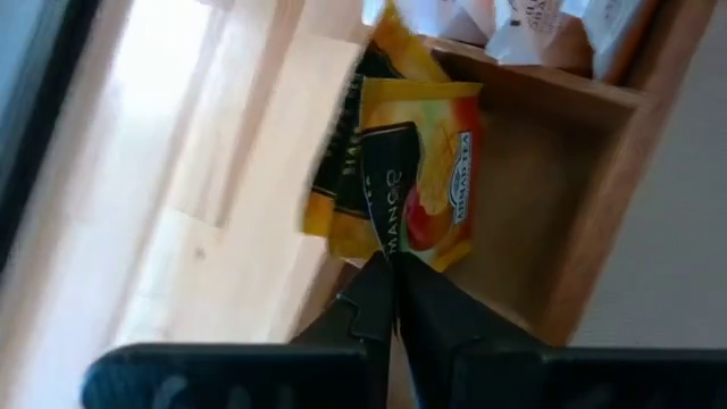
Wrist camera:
Operator: How far does the yellow sachet located at 392,51 sit from the gripper fingertips? No need to be exact. Tell me briefly.
Robot: roughly 6cm
Operator: For pointing straight at the orange mango tea sachet located at 423,188, is the needed shift up or down in the camera frame? Answer in a sentence.
Robot: Go up.
Operator: What's the distance from my viewpoint to the orange mango tea sachet located at 423,188? No need to be exact. Tell me briefly.
Robot: 10cm from the camera.
